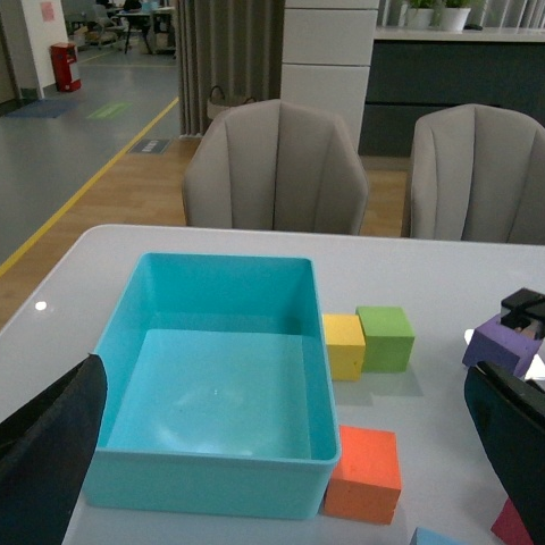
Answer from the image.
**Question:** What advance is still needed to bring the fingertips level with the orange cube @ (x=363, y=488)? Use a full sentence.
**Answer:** The approach-axis offset between the TCP and the orange cube @ (x=363, y=488) is 170mm.

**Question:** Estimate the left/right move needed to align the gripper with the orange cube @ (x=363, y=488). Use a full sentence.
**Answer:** Lining my fingers up with the orange cube @ (x=363, y=488) takes a sideways move of 98mm to the right.

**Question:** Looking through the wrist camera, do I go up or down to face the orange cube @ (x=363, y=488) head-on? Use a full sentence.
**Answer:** As shown by the wrist cam, the gripper reaches the orange cube @ (x=363, y=488) in aim by moving down.

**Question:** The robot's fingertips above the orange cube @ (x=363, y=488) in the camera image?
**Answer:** Yes.

